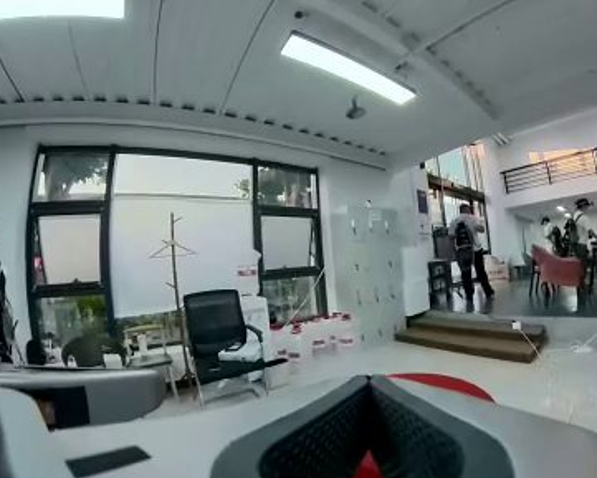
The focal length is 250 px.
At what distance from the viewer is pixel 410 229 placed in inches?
157.06

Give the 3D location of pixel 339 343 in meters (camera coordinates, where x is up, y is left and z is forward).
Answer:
(-1.208, -0.437, 2.728)

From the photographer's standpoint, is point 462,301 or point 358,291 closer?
point 358,291

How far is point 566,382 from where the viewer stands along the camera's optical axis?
96.4cm

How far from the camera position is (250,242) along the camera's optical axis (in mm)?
3176

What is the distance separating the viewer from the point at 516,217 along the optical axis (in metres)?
4.091

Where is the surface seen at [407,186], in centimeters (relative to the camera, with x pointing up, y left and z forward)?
(98.8, -189.6, 413.1)

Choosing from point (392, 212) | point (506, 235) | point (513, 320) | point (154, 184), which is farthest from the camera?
point (506, 235)

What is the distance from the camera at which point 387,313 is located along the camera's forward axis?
2.990 metres

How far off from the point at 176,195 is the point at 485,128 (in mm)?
3756

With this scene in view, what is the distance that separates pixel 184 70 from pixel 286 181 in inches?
72.64

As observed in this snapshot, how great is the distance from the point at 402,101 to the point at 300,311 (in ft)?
9.104

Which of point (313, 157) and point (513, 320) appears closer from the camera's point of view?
point (513, 320)

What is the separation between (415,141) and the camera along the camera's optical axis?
3.333 metres

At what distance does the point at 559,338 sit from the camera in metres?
1.542

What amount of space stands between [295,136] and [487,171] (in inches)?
169.90

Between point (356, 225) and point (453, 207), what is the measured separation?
3.001 m

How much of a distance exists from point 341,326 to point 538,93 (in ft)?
11.681

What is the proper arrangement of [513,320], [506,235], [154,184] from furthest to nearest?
1. [506,235]
2. [154,184]
3. [513,320]

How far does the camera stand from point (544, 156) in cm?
360.5

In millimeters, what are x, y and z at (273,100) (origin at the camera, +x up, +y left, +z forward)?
(1463, 318, 2588)

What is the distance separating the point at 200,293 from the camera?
7.085 feet

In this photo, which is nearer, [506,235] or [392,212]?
[392,212]
